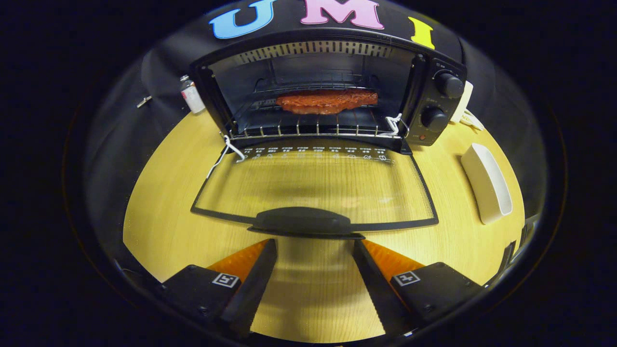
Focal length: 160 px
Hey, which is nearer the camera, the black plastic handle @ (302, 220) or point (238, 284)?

point (238, 284)

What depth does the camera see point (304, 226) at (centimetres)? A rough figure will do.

16 cm

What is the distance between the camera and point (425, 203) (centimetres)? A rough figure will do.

15 cm

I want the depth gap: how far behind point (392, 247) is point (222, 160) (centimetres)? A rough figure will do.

10 cm

